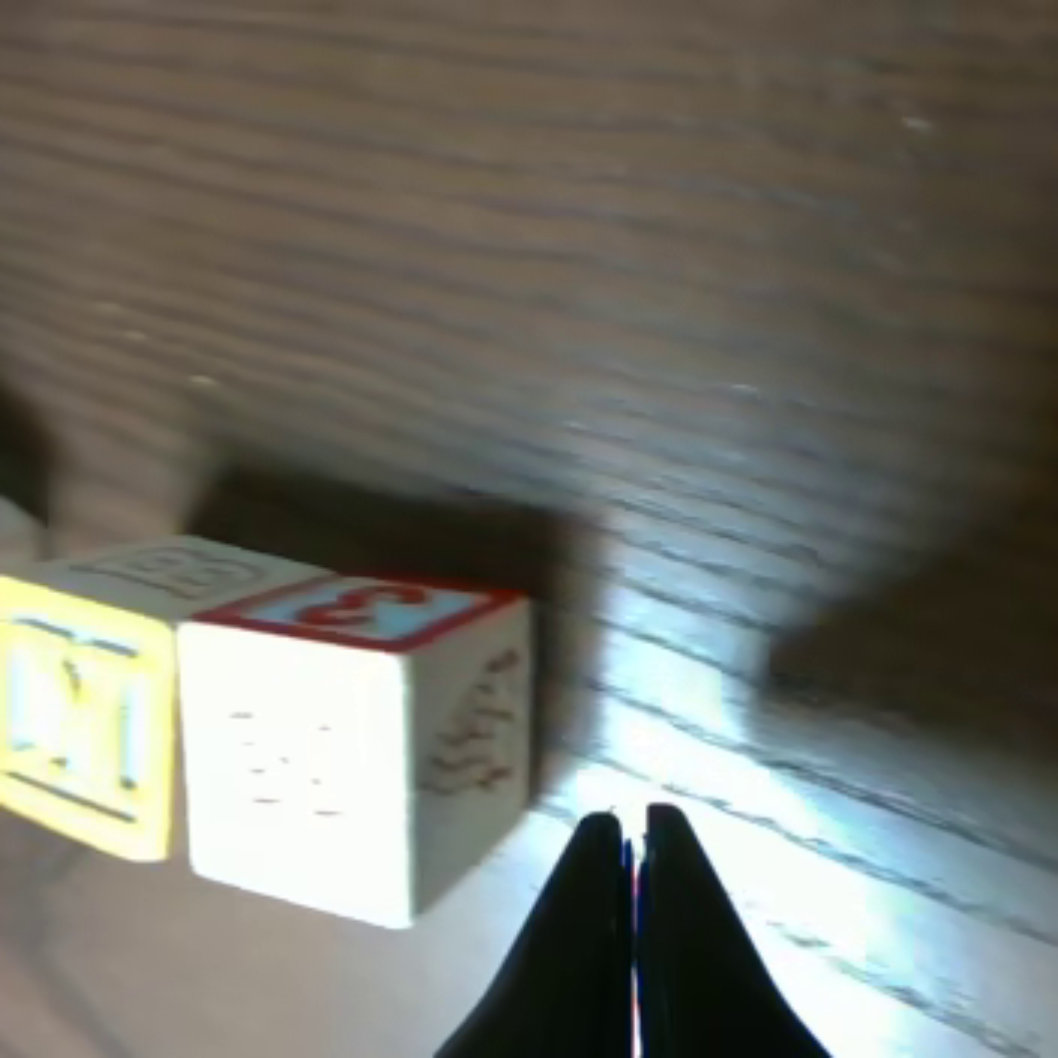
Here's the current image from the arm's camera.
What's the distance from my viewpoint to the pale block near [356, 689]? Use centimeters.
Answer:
Close to 10.1 centimeters.
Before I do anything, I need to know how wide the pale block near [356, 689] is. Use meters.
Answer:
My estimate is 0.040 meters.
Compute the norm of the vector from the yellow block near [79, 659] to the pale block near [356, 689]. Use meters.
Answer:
Roughly 0.038 meters.
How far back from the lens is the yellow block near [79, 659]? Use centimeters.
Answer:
It's roughly 11.3 centimeters from the lens.
